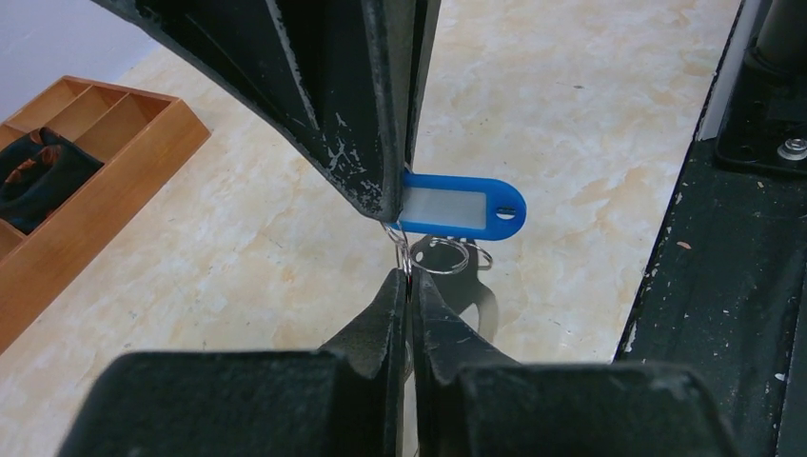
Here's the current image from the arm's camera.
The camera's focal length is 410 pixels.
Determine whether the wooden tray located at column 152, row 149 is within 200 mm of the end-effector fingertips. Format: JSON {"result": false}
